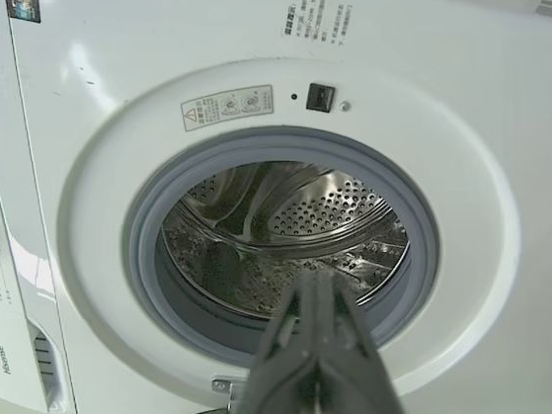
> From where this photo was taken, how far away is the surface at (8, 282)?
Approx. 55.6 centimeters
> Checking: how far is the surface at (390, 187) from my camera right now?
Approx. 47.3 centimeters
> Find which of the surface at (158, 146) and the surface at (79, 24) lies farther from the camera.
The surface at (158, 146)
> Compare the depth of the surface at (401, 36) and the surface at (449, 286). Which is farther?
The surface at (449, 286)
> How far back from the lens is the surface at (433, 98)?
Approx. 40.8 centimeters
